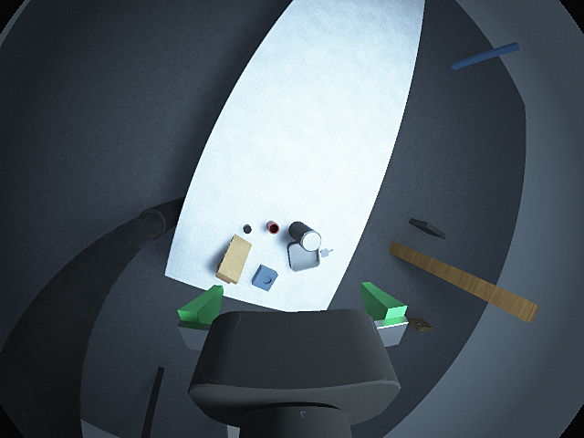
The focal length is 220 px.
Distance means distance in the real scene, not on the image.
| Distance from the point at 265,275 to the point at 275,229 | 0.136 m |
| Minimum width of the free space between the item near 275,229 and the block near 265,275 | 0.106 m |
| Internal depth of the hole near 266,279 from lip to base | 0.010 m |
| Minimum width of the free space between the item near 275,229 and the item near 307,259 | 0.063 m |
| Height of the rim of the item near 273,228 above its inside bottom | 0.045 m |
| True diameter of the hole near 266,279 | 0.027 m |
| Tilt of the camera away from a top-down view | 18 deg |
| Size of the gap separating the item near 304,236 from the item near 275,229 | 0.037 m |
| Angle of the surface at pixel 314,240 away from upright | 89 deg |
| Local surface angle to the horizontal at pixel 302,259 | 0 deg |
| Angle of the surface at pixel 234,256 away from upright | 39 deg |
